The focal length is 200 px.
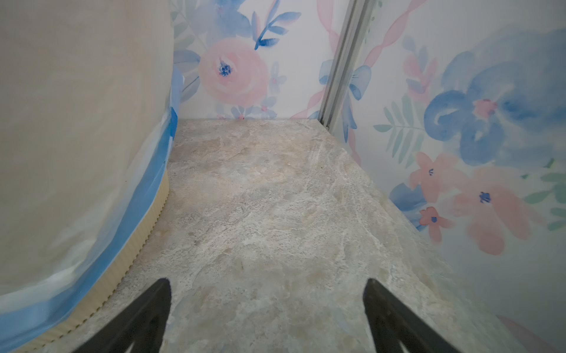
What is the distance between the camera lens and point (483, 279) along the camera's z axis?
23.8 centimetres

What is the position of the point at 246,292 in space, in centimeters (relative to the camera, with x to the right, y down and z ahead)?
(-2.3, 10.2, 18.7)

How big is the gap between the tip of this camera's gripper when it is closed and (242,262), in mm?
121

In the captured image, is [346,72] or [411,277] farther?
[346,72]

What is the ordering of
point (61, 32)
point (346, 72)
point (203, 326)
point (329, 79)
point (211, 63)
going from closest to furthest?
point (61, 32)
point (203, 326)
point (211, 63)
point (346, 72)
point (329, 79)

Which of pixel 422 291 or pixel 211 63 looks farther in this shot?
pixel 211 63

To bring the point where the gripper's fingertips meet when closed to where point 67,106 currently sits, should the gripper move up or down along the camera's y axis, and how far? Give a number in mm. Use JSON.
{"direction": "up", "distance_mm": 78}

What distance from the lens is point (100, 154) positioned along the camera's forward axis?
10.2cm

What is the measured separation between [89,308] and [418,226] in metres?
0.405

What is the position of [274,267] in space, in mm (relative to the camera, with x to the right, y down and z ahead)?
(4, 89, 208)

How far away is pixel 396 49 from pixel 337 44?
13.9 cm

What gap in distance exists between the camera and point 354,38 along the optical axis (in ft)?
1.321

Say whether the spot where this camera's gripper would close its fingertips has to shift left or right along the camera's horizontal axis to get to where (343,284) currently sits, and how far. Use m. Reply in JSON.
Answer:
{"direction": "right", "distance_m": 0.075}

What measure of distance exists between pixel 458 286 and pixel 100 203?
1.104 ft

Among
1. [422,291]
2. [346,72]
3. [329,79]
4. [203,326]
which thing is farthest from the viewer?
[329,79]

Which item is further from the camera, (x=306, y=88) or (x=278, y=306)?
(x=306, y=88)

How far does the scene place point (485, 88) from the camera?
0.226 m

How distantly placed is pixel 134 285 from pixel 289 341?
0.471 ft

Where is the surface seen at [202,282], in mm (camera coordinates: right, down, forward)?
(-64, 94, 188)

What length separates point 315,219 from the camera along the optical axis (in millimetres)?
264

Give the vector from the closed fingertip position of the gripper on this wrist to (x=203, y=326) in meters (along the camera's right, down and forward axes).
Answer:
(-0.056, 0.065, 0.068)

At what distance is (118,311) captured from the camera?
162 millimetres

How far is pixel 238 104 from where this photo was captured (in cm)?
45.2

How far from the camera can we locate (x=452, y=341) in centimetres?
17.8

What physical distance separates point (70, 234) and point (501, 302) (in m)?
0.395

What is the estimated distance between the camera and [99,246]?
0.376 ft

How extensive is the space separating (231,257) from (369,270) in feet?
0.500
